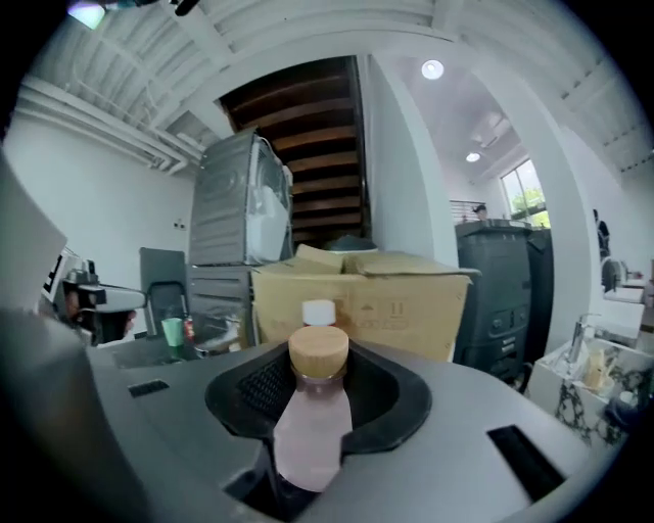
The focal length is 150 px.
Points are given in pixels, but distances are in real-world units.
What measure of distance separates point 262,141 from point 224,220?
1.805ft

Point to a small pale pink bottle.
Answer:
(310, 434)

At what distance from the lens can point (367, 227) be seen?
2191 millimetres

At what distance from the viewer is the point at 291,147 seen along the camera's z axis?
4.518ft

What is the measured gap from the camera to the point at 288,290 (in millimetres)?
353

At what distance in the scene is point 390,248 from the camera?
1152 mm

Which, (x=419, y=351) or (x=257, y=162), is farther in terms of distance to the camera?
(x=257, y=162)

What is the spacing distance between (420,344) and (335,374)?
1.048ft

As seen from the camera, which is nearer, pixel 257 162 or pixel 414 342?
pixel 414 342

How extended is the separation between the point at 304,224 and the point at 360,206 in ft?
2.83

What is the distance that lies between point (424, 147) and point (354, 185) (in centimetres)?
125.7

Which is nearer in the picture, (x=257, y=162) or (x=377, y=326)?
(x=377, y=326)

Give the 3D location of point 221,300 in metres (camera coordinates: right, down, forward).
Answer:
(-0.561, 0.211, 0.723)

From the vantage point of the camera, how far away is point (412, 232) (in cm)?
69.2

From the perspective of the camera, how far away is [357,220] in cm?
210.7

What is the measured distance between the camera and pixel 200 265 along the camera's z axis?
759 mm

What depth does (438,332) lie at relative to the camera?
11.06 inches

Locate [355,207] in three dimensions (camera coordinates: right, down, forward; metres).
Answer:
(0.387, -0.712, 1.967)
